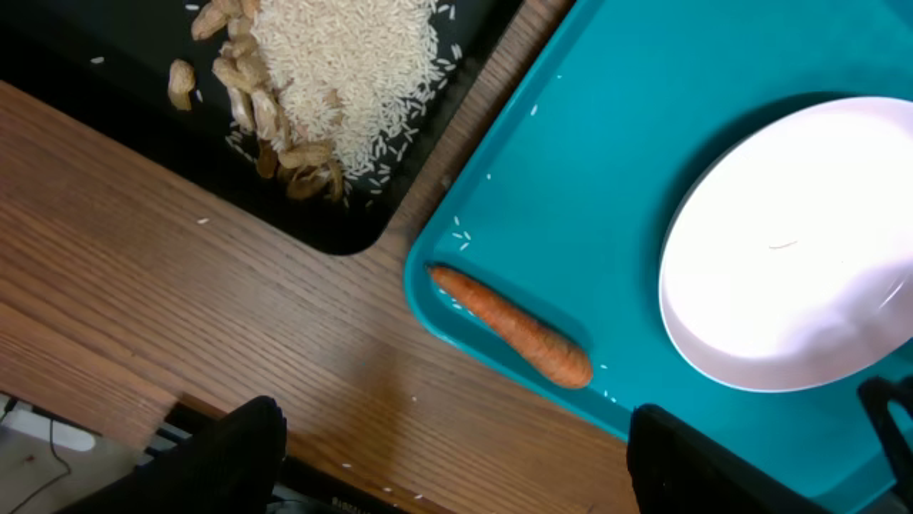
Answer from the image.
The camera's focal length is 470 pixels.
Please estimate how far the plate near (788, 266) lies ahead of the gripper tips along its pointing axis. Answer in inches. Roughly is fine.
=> The plate near (788, 266) is 8 in ahead.
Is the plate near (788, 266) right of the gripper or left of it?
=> That's right.
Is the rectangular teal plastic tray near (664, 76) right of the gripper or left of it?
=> Looks like right.
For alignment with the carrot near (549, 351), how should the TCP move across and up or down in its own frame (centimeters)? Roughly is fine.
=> In the end effector's frame, pointing the fingers straight at the carrot near (549, 351) calls for a shift of 6 cm to the right and 11 cm down.
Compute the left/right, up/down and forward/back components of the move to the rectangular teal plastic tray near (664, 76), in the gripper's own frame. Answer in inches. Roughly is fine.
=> Shift 4 in to the right, 2 in up and 8 in forward.
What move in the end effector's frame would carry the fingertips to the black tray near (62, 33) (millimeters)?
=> Using the gripper's own axes, the move from the fingertips to the black tray near (62, 33) is 202 mm to the left, 72 mm up and 189 mm forward.
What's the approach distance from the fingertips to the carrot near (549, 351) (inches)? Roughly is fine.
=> The carrot near (549, 351) is 6 in ahead.
